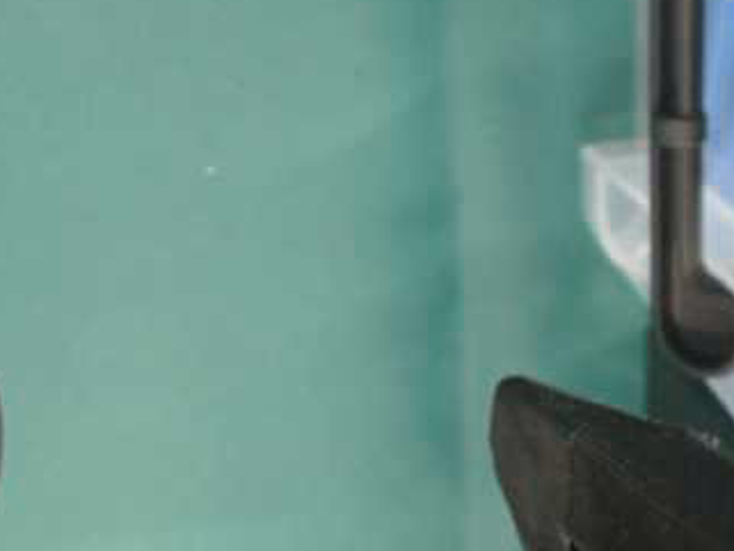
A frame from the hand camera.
Tell me the distance between the camera and the spot at <602, 19>. Use inches. A rough figure will do. Answer in JSON. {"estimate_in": 14}
the depth at the spot at <99, 348>? Use inches. A rough figure will do. Answer in JSON. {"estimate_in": 14}
Need the closer of the spot at <492, 520> and the spot at <664, 245> to the camera. Answer in JSON. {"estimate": "spot at <664, 245>"}
What's the camera's distance to the spot at <476, 229>? Use inches. A rough figure will do. Answer in JSON. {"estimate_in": 14}
Let me know the depth of the spot at <211, 225>. Use inches. A rough figure will do. Answer in JSON. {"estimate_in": 14}
Distance of the spot at <355, 33> from the lens? Use inches. A rough figure will do. Answer in JSON. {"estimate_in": 13}
So how far is the spot at <99, 348> from the spot at <602, 19>? Use inches. A rough figure will do. Answer in JSON. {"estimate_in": 6}
